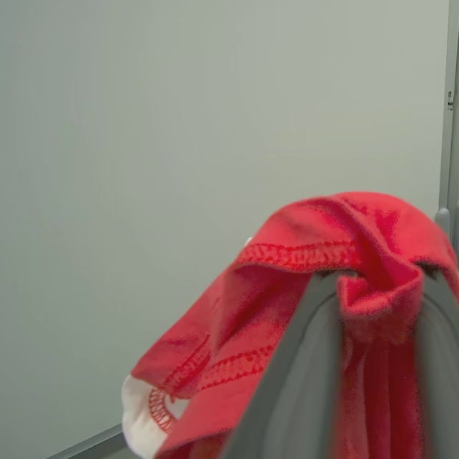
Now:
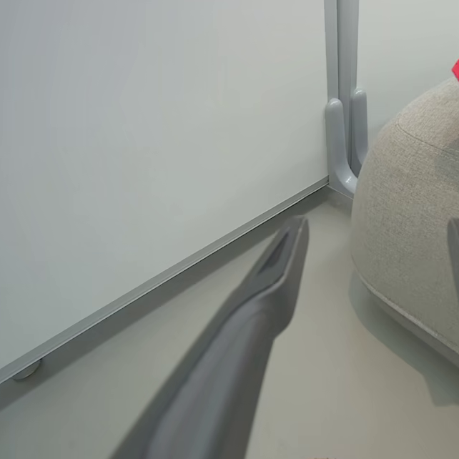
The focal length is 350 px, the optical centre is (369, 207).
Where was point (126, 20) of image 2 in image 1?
[320, 171]
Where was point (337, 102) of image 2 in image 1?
[445, 210]
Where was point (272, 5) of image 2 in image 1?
[405, 151]
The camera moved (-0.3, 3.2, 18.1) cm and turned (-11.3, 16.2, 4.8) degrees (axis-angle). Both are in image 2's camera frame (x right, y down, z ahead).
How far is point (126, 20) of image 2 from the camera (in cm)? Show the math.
Match in image 1: (320, 171)
Lens distortion: too large to triangulate
Estimated depth ~ 35.1 cm
